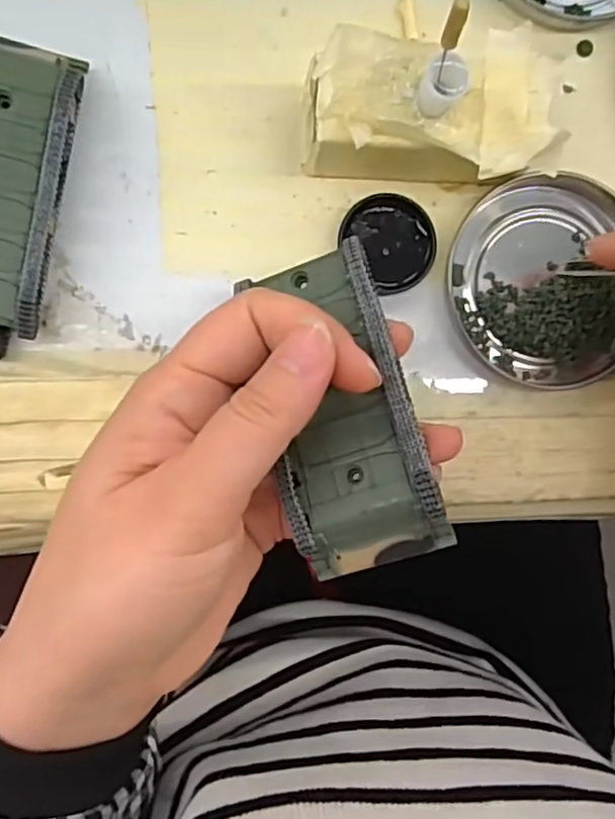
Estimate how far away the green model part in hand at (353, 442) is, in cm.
19.3
